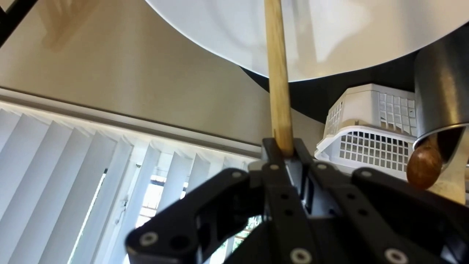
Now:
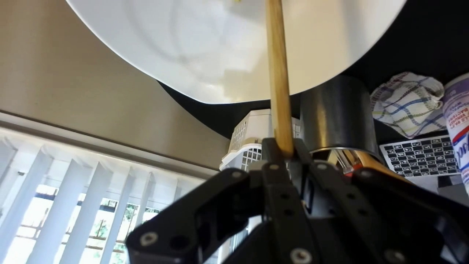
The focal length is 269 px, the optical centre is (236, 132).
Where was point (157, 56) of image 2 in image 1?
[236, 38]
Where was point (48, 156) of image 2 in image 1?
[156, 150]
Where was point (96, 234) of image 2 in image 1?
hidden
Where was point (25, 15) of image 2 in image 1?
[129, 29]
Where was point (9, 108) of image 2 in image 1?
[124, 111]
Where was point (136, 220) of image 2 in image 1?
hidden
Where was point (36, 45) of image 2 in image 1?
[139, 53]
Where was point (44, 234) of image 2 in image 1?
hidden
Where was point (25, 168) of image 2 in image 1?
[140, 161]
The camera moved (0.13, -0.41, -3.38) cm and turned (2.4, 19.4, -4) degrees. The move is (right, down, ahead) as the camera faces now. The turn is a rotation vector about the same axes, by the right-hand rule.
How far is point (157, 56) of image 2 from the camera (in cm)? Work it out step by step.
Same point in image 1: (236, 38)
Lens distortion: small
With the camera's turn undone = (236, 38) rotated by (-2.4, -19.4, 4) degrees = (149, 43)
Disparity in y = 43 - 56 = -13 px
Pixels from centre = 43 - 132 = -89 px
Depth = (focal length * move down - pixels from centre * move ahead) / disparity = (269 * (-0.41) - (-89) * (-3.38)) / (-13) = (-110.29 - 300.82) / (-13) = -411.11 / (-13) = 31.6 cm
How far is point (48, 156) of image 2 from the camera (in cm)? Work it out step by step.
Same point in image 1: (156, 150)
Lens distortion: small
With the camera's turn undone = (156, 150) rotated by (-2.4, -19.4, 4) degrees = (39, 156)
Disparity in x = 39 - 48 = -9 px, too small to triangulate
Depth ≈ 68.1 cm
